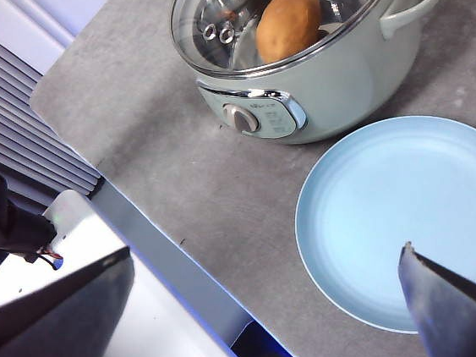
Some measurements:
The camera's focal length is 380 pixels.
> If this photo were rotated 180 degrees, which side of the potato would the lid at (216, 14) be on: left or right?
right
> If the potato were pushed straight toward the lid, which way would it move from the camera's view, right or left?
left
